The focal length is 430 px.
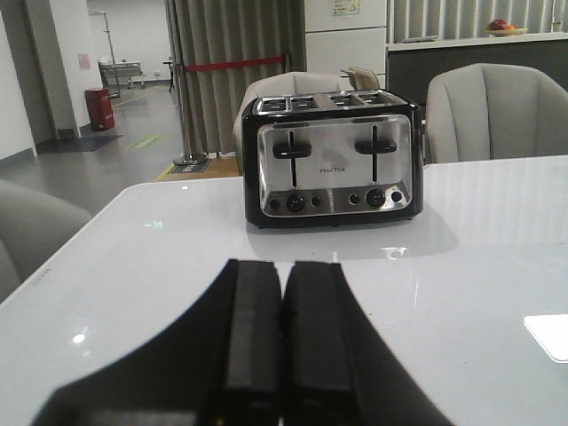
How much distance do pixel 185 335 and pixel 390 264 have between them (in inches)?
19.05

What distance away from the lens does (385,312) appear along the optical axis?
443 mm

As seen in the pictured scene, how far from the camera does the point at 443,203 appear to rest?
71.7 centimetres

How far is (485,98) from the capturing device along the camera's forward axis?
141.0 centimetres

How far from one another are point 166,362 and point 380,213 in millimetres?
576

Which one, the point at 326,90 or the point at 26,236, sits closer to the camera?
the point at 26,236

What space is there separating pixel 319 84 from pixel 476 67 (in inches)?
20.45

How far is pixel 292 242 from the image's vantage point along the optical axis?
612 millimetres

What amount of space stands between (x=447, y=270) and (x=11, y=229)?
64.8 centimetres

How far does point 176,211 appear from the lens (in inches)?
29.91

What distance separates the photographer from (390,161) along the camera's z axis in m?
0.61

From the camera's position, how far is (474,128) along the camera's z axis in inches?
54.85

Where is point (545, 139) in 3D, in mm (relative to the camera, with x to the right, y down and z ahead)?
(799, -164, 1346)

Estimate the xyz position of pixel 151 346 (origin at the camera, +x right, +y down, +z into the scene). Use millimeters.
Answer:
(-23, 26, 76)

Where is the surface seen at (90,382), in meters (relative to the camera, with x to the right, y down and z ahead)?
(-0.028, 0.028, 0.064)

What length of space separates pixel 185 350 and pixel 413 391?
1.52 inches

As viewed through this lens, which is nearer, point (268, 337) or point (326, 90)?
point (268, 337)

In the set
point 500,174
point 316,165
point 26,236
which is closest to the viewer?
point 316,165

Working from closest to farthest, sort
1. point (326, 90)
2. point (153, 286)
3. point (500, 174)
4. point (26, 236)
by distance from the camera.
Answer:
1. point (153, 286)
2. point (26, 236)
3. point (500, 174)
4. point (326, 90)

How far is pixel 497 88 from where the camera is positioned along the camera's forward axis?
4.587ft

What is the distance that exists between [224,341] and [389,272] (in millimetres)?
463

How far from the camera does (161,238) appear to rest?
65.7 cm

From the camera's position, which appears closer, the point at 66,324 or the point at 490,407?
the point at 490,407
